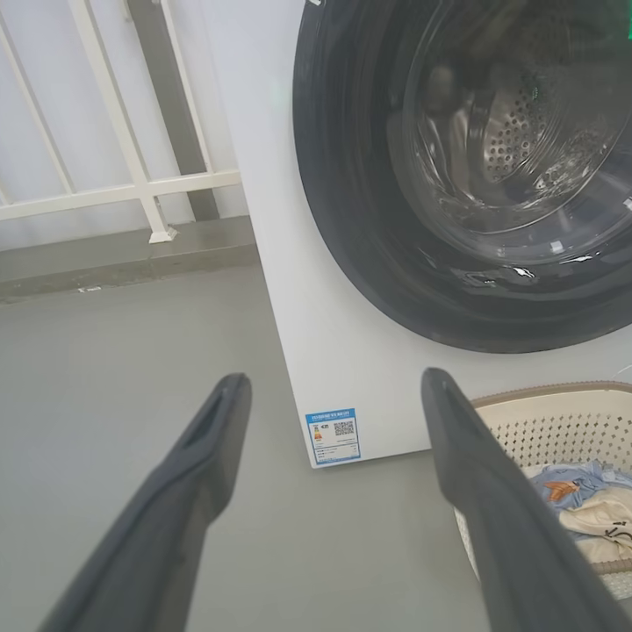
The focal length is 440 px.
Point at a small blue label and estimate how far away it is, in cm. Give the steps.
Pixel: (331, 427)
Opposite edges: (310, 440), (357, 433)
Size in the image = sqrt((357 - 310)^2 + (440 - 433)^2) = 48 px
Real size: about 6.3 cm
Depth = focal length * real size / size in the image = 440 * 6.3 / 48 = 57.8 cm
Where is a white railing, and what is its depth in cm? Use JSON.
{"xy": [143, 190], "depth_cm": 110.2}
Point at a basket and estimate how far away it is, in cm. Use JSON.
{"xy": [580, 422], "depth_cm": 56.9}
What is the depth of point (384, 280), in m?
0.432
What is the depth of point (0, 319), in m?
1.084
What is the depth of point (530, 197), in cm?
48.8
